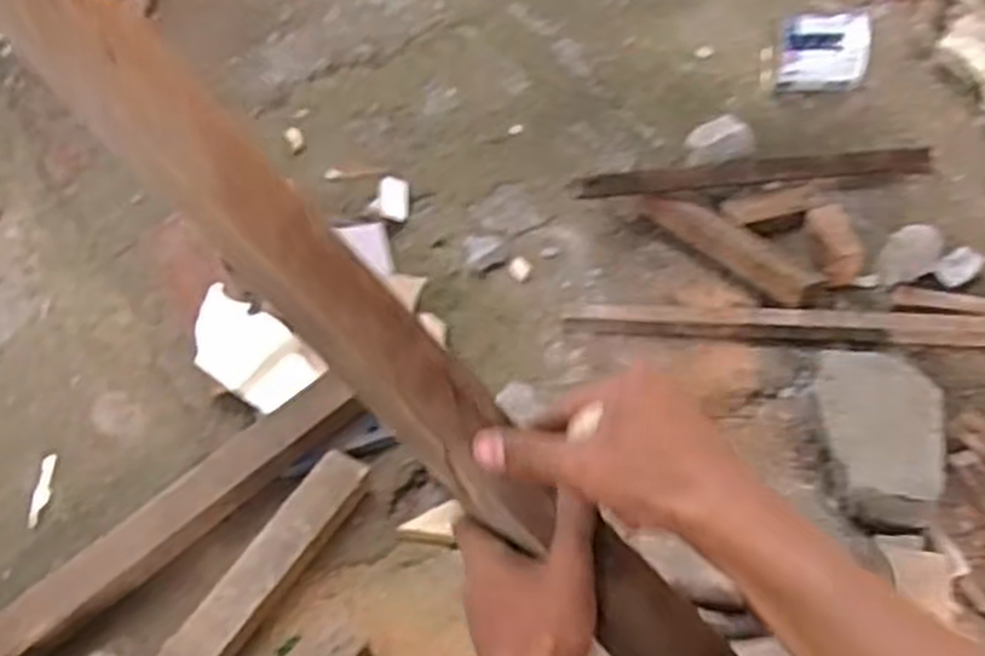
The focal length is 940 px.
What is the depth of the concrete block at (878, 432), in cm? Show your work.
Endpoints: (878, 352), (878, 533)
True span ≈ 20.7 cm
Span in the image = 533 − 352 = 181 px
Distance = focal length × true span / span in the image = 940 × 20.7 / 181 = 107.5 cm
